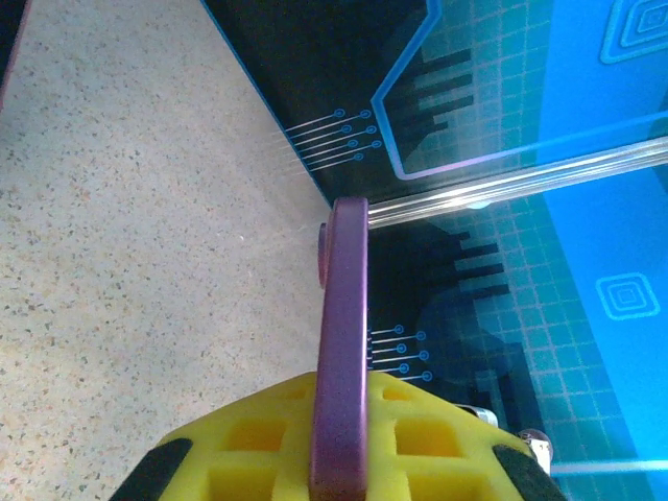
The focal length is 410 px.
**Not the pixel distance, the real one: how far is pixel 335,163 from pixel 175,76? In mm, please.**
417mm

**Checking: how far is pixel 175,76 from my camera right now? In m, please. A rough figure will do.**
0.38m

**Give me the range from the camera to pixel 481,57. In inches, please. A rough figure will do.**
23in

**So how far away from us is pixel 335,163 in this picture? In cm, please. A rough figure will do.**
77cm

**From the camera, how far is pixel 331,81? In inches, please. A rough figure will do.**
24in

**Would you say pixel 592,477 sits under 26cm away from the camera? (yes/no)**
no

